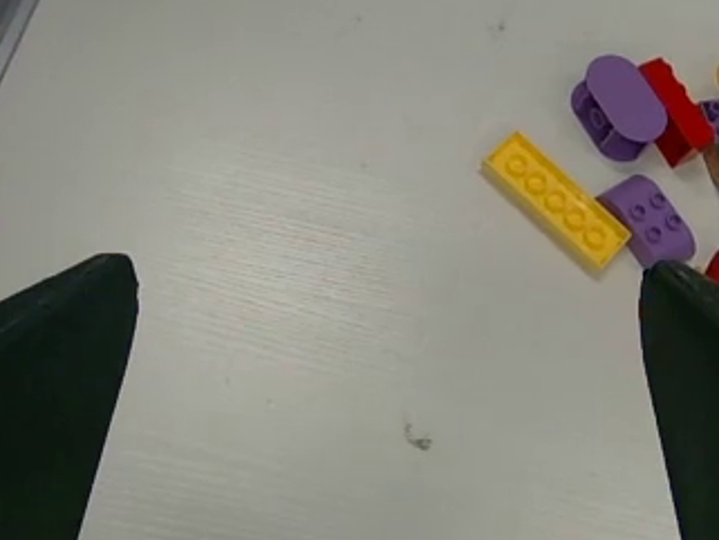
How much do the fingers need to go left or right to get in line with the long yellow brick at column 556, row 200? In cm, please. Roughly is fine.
9 cm to the right
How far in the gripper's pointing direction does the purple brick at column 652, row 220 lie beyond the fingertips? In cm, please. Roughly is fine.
Around 23 cm
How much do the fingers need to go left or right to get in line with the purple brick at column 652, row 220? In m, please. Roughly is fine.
0.14 m to the right
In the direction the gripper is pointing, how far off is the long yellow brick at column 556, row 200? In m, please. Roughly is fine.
Around 0.24 m
